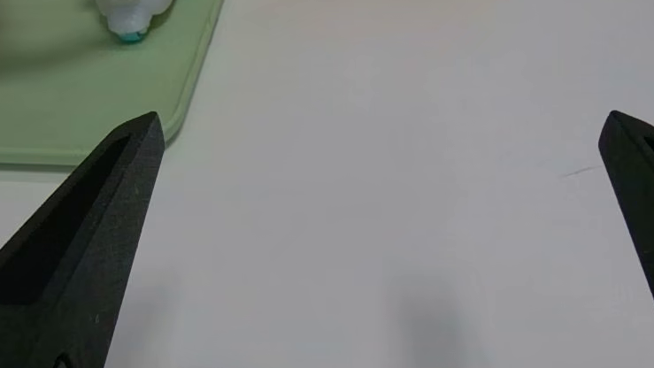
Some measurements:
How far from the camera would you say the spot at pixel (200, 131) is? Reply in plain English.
It's 28.1 cm away.

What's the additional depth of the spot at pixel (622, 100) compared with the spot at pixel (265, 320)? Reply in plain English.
9.8 cm behind.

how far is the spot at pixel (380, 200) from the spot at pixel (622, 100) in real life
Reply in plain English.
Around 15.7 cm.

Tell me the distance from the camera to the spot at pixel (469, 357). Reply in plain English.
About 20.2 cm.

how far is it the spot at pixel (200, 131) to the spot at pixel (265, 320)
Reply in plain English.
11.1 cm

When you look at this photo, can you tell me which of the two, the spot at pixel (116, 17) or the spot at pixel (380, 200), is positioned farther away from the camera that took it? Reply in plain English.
Probably the spot at pixel (116, 17).

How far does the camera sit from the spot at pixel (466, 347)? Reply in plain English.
That's 20.5 cm.

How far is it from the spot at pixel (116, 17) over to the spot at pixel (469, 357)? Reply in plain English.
Somewhere around 25.3 cm.

